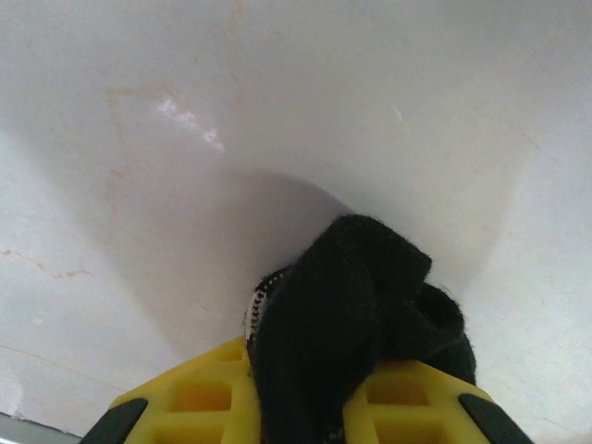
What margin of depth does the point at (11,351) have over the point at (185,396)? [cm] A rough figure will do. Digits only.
6

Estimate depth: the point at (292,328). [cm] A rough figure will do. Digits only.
6

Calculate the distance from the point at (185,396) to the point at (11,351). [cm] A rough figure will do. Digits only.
10

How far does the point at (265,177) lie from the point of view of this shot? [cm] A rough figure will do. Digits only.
7

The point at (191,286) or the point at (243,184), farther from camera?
point at (191,286)

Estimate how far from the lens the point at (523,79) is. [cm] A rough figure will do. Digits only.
6

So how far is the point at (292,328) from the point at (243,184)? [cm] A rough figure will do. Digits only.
3

